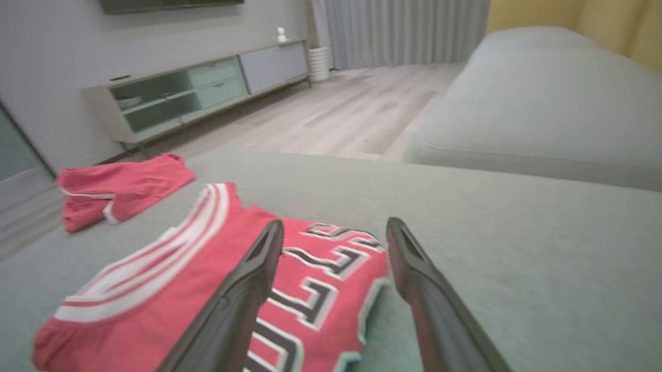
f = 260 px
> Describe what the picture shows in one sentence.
Two dark gripper fingers are held over a red and white garment with large lettering on a grey-green cushioned surface, with another red cloth to the left and a low cabinet and curtains in the background.
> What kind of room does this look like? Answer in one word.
Lounge
